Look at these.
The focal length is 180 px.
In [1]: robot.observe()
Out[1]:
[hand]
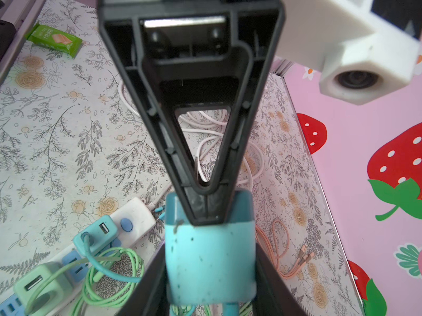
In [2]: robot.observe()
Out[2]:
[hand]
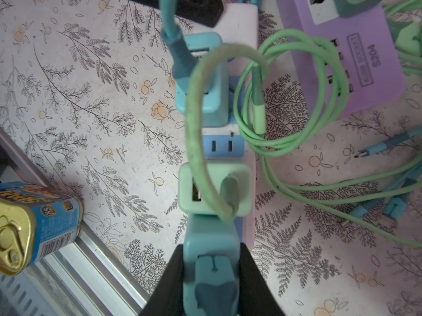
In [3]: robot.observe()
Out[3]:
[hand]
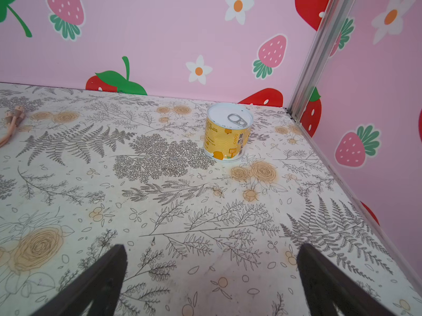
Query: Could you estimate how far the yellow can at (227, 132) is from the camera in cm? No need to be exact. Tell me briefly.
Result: 25 cm or so.
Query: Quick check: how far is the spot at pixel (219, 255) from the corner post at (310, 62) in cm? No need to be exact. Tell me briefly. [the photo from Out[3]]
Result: Straight line: 45 cm.
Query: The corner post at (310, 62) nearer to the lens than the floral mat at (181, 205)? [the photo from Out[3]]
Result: no
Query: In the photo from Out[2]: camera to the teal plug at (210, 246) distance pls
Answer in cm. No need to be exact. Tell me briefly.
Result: About 7 cm.
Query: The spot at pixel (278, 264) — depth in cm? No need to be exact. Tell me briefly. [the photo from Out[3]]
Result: 19 cm.
